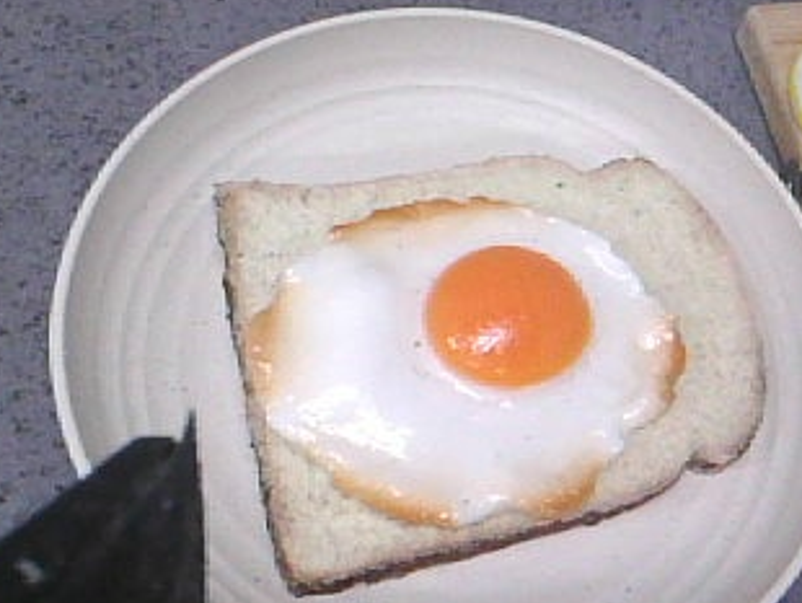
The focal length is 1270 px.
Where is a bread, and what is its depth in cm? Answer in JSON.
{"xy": [337, 542], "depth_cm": 28.6}
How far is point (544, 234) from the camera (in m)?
0.33
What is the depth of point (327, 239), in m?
0.32
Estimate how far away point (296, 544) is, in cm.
28.4
